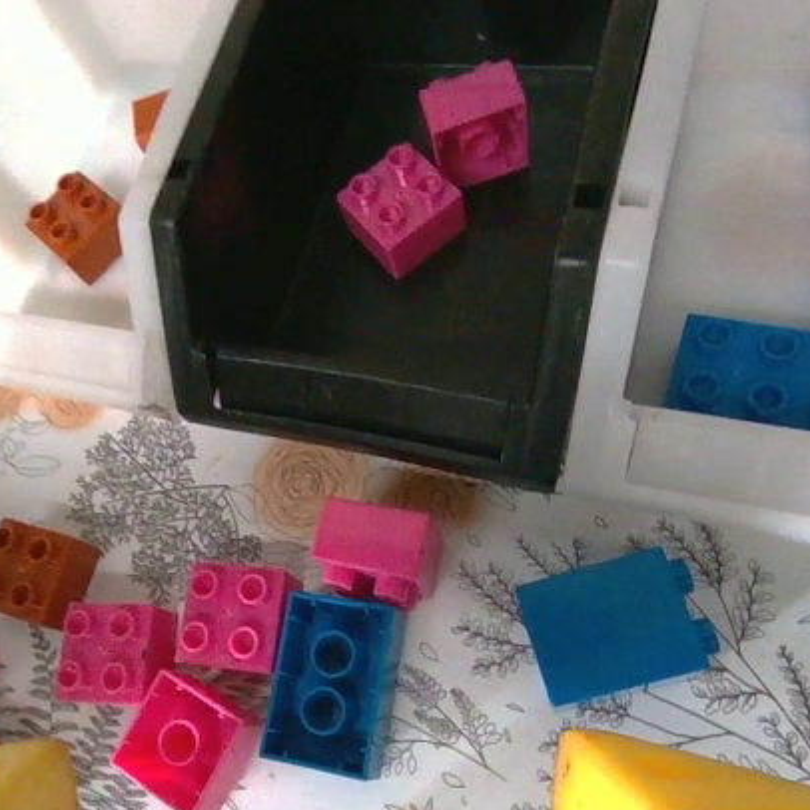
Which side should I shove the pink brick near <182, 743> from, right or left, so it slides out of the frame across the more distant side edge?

left

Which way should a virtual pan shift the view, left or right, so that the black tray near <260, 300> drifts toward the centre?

left

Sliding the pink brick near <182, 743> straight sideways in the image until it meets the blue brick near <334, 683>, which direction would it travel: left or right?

right

